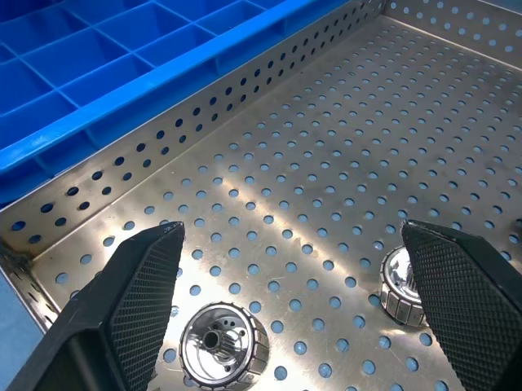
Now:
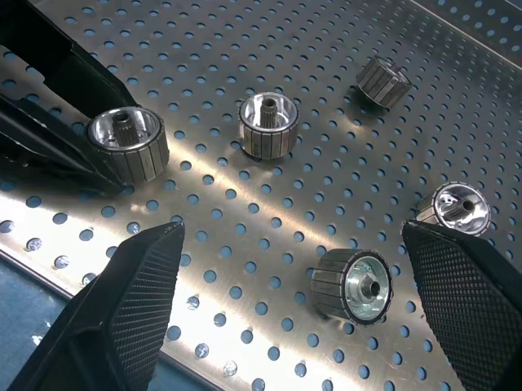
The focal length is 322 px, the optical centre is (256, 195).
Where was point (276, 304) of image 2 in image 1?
out of view
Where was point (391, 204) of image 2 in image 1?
out of view
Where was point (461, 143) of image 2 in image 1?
out of view
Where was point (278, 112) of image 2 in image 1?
hidden
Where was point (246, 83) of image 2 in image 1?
[385, 219]
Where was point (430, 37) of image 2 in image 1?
out of view
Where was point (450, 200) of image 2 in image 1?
out of view
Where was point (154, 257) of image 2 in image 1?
on the gripper
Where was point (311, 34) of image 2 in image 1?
[459, 154]
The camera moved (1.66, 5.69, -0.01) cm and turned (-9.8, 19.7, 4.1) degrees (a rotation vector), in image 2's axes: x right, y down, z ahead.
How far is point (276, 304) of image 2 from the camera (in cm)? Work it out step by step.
Match in image 1: out of view, so can't triangulate
Estimated depth ≈ 17.1 cm
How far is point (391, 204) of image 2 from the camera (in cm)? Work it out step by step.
Match in image 1: out of view, so can't triangulate
Estimated depth ≈ 22.7 cm
